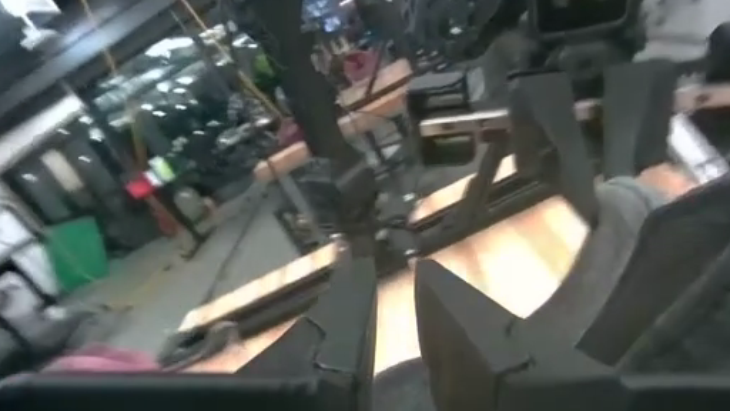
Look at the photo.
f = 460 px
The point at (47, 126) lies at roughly 4.49 m from the camera.
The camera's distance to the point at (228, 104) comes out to 4.61 m.
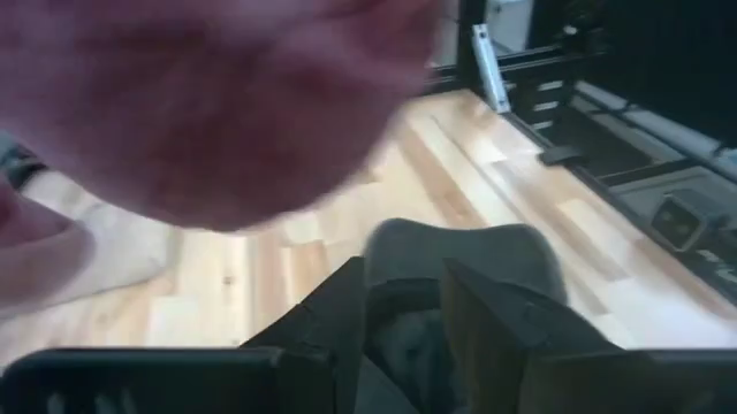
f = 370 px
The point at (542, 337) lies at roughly 0.06 m from the camera.
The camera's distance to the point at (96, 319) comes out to 0.35 m.
